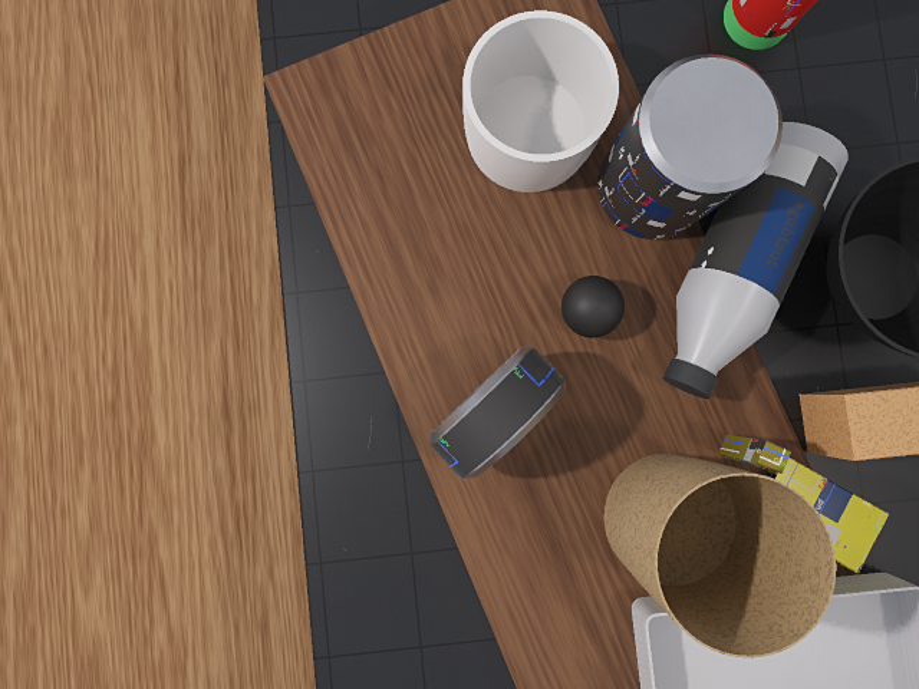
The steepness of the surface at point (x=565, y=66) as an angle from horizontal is 87°.
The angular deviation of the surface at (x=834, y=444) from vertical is 0°.
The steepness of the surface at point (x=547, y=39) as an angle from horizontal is 89°.
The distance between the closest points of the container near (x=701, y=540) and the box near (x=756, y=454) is 1.1 centimetres.
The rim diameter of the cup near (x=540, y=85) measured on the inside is 8.2 centimetres.
